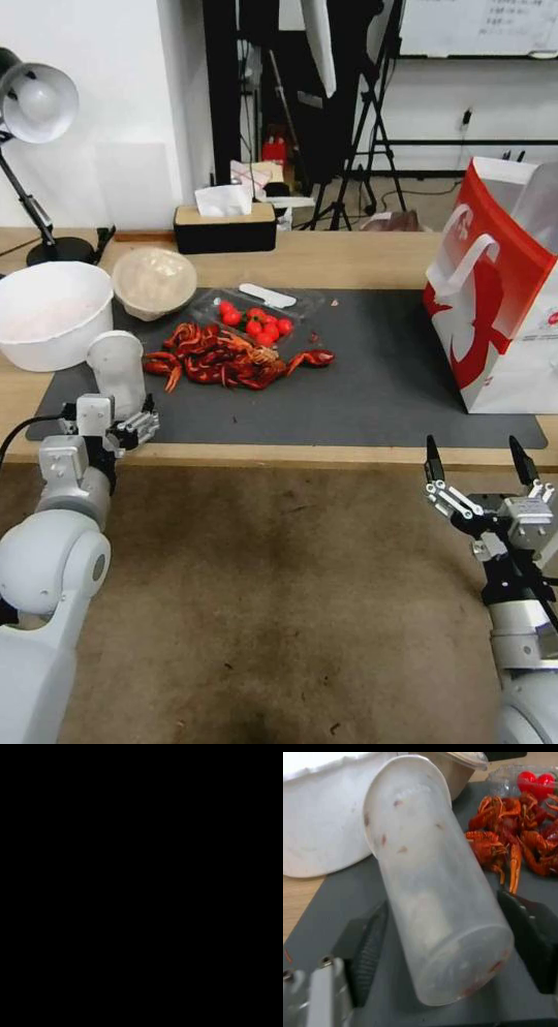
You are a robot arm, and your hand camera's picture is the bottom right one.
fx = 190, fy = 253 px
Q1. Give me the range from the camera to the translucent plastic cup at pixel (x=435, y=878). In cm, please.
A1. about 10.2 centimetres

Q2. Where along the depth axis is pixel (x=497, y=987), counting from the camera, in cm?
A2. about 11.8 centimetres

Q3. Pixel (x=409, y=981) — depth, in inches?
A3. about 5.1 inches

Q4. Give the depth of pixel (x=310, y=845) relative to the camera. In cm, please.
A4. about 20.2 centimetres

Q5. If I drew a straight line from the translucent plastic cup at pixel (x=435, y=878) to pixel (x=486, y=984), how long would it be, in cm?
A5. about 6.5 centimetres

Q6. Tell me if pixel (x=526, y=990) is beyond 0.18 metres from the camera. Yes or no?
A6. no

